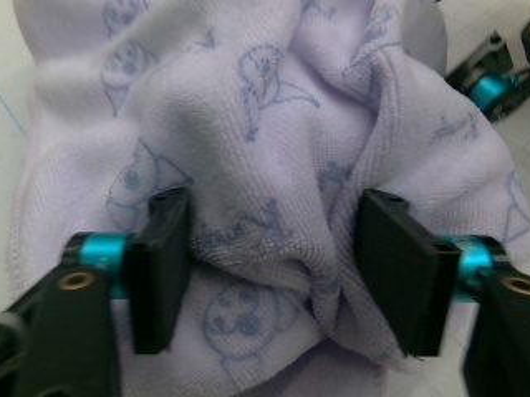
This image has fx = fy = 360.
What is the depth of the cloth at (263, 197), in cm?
10.1
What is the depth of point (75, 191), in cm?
10.3
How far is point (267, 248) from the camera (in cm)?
8.6
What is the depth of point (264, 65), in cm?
8.9
